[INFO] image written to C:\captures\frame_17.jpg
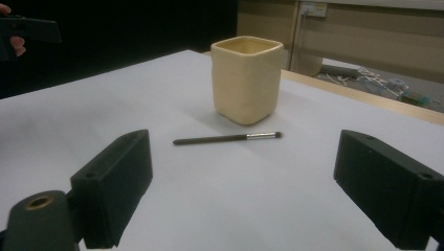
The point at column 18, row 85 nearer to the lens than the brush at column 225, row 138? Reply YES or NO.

NO

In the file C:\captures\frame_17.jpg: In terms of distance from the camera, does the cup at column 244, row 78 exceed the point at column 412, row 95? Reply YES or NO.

NO

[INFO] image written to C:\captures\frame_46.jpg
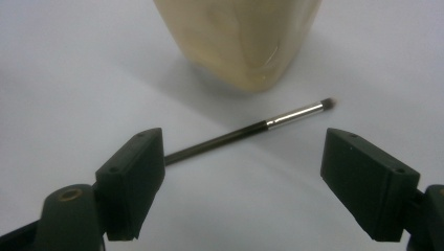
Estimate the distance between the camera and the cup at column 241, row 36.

Close to 10.4 cm.

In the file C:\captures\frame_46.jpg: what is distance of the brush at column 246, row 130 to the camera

17.1 cm.

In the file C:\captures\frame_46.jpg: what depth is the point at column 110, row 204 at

Estimated at 6.7 cm.

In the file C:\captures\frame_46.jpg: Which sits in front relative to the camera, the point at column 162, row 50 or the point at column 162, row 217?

The point at column 162, row 217 is nearer.

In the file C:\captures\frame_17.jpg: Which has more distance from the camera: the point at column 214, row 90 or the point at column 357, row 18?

My answer is the point at column 357, row 18.

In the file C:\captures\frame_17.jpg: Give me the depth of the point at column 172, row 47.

The depth is 102.4 cm.

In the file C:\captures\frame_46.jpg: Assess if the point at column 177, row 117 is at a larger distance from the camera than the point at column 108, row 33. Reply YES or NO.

NO

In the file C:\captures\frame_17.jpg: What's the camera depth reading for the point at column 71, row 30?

69.8 cm.

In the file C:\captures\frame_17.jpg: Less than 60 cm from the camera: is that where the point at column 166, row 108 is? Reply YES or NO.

YES

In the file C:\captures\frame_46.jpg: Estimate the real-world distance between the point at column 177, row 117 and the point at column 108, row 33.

Best guess: 11.4 cm.

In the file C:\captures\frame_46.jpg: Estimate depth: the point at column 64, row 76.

Roughly 20.6 cm from the viewpoint.

